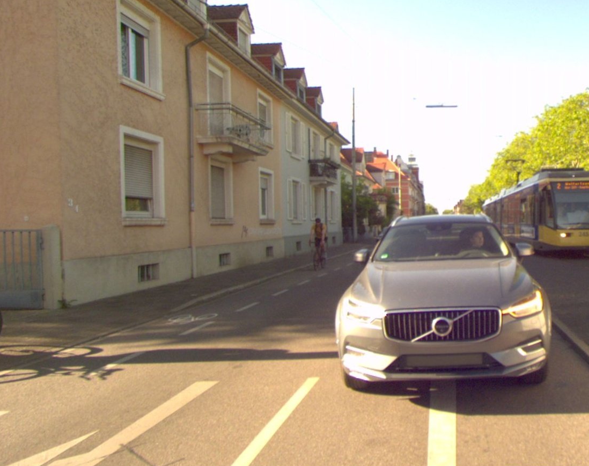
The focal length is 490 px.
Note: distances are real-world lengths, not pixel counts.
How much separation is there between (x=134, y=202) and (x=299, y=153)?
535 inches

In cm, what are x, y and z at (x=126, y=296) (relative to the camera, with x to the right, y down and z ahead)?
(-352, 143, 1268)

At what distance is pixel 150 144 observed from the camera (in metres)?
13.7

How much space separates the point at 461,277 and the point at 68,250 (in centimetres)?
878

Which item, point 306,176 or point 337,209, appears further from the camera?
point 337,209

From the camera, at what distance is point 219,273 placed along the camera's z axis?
1709 cm

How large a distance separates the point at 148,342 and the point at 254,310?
263 centimetres

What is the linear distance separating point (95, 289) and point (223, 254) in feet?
19.2

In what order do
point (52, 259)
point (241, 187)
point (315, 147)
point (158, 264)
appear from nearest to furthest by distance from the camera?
point (52, 259) → point (158, 264) → point (241, 187) → point (315, 147)

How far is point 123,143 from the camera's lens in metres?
13.1

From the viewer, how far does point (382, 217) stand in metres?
56.0

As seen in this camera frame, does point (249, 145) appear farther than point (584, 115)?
No

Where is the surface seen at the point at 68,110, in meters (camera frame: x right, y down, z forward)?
(-4.12, -2.39, 11.23)

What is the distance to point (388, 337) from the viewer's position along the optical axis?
12.5 feet

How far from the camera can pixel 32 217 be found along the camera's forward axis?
1107 centimetres

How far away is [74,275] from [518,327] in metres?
9.58

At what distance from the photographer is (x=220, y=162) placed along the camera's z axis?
17.4 metres

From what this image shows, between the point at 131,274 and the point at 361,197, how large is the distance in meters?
28.8

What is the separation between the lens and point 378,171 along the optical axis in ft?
257

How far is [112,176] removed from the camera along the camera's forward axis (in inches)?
489

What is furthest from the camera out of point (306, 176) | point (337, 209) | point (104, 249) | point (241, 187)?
point (337, 209)

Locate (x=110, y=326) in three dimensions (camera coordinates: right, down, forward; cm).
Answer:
(-299, 164, 993)

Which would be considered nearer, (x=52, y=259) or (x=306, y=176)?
(x=52, y=259)
